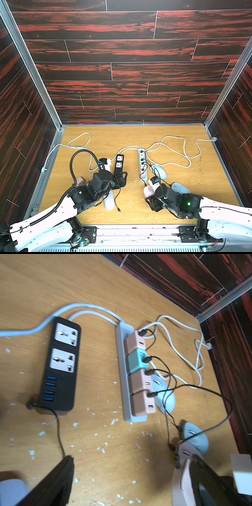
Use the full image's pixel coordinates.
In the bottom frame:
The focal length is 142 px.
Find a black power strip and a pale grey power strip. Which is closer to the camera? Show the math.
Black power strip: pixel (62, 367), depth ≈ 22.9 cm
Pale grey power strip: pixel (123, 384), depth ≈ 31.5 cm
Depths: 22.9 < 31.5
Answer: black power strip
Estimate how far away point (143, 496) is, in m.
0.276
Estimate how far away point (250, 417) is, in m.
0.582
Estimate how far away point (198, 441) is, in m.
0.379
